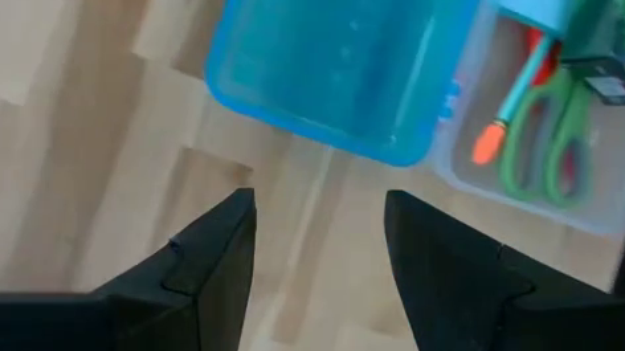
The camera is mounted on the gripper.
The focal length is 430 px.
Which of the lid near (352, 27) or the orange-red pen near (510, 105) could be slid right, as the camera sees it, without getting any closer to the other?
the orange-red pen

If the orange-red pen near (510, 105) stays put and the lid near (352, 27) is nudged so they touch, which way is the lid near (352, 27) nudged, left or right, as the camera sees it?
right

